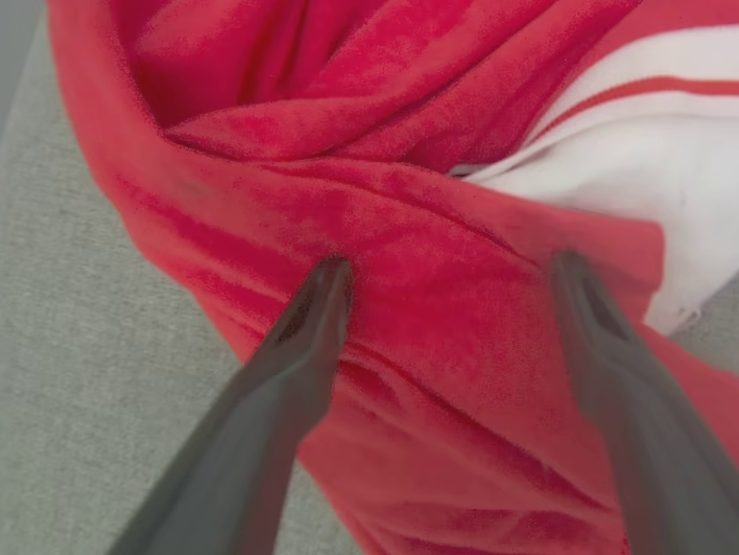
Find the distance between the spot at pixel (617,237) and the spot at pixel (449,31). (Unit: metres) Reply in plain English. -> It comes to 0.059 m.
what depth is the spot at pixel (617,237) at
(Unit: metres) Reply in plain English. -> 0.092 m or so.
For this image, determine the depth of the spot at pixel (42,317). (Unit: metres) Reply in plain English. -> 0.193 m from the camera.
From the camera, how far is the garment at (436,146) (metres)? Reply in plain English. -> Roughly 0.112 m.
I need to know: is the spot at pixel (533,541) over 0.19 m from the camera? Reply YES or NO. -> NO
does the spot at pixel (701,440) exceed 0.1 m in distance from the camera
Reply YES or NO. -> NO
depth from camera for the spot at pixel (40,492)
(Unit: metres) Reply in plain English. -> That's 0.190 m.
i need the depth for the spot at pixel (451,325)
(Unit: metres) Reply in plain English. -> Roughly 0.105 m.
